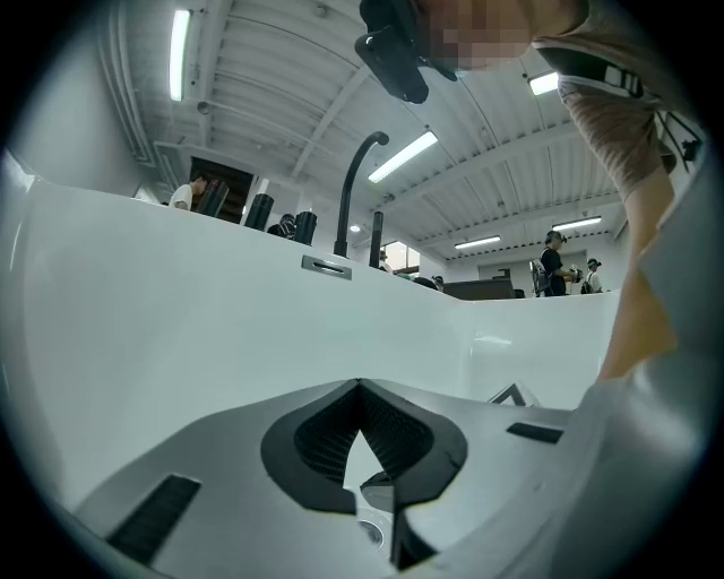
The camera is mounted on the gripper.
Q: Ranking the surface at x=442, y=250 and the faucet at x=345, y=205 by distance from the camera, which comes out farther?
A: The surface at x=442, y=250.
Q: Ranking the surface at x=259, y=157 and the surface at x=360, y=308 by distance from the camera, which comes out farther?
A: The surface at x=259, y=157.
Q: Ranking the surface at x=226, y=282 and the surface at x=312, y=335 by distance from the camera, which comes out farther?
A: The surface at x=312, y=335.
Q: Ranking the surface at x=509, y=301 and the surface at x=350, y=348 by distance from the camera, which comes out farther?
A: The surface at x=509, y=301.
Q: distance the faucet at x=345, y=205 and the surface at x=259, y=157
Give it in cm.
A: 320.4 cm.
